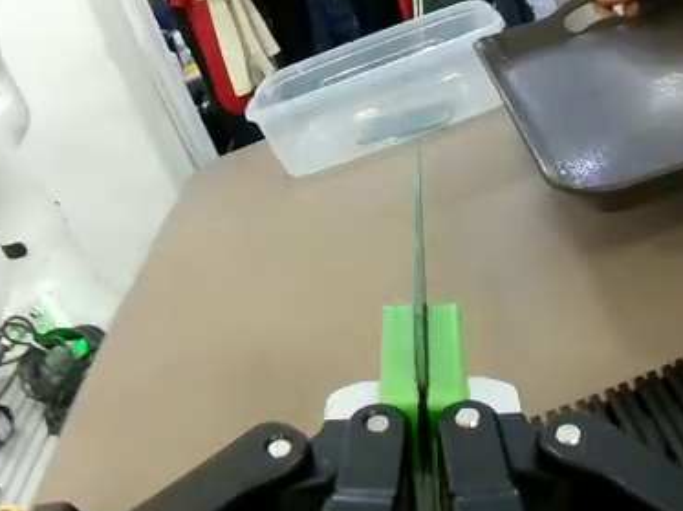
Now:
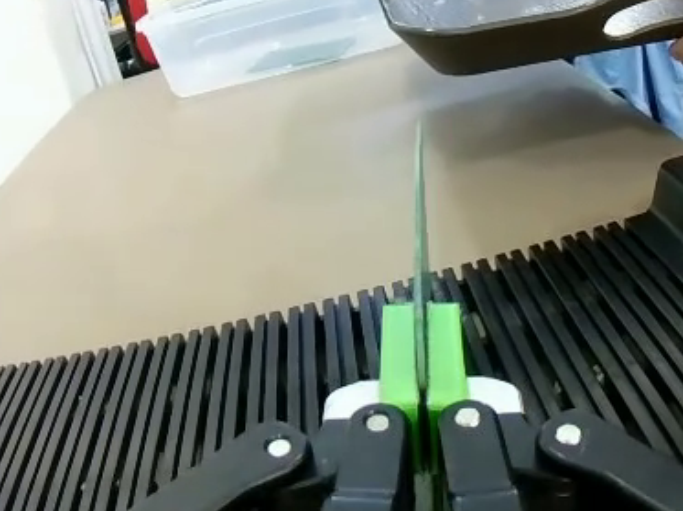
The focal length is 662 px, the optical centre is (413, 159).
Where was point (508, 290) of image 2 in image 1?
[672, 396]
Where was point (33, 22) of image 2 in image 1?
[112, 87]
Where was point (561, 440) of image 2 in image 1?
on the gripper
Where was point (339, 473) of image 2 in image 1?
on the gripper
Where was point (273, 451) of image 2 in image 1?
on the gripper
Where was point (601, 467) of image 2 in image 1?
on the gripper
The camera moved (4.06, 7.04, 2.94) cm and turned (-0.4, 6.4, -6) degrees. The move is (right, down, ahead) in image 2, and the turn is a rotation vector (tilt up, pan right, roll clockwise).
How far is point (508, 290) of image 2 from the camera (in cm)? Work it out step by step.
In image 1: (672, 396)
Lens distortion: too large to triangulate
Depth ≈ 28.2 cm
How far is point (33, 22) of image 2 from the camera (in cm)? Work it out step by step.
In image 1: (112, 87)
Lens distortion: too large to triangulate
Depth ≈ 168.4 cm
